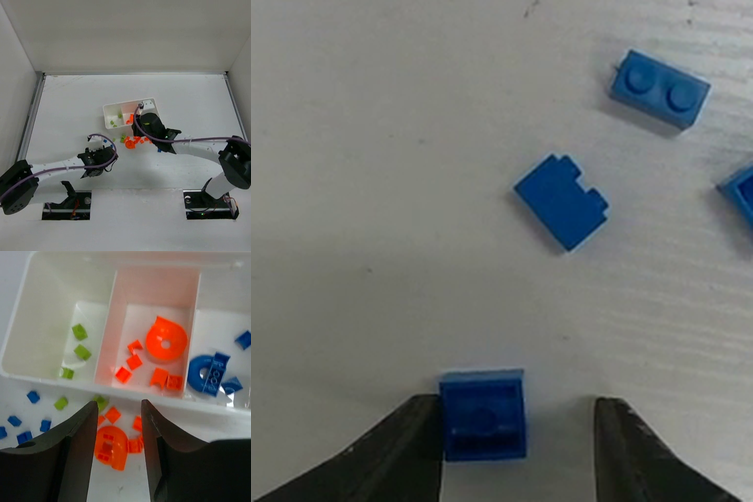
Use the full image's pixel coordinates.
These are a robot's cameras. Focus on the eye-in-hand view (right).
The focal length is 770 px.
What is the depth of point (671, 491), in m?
0.097
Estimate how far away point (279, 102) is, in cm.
14.4
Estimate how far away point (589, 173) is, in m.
0.145
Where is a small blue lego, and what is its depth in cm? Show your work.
Location: (483, 412)
Opposite edges: (481, 373), (486, 459)
Apparent span = sqrt((486 - 481)^2 + (459 - 373)^2) = 86 px
Real span ≈ 1.7 cm
Depth = focal length * real span / apparent span = 770 * 1.7 / 86 = 15.2 cm
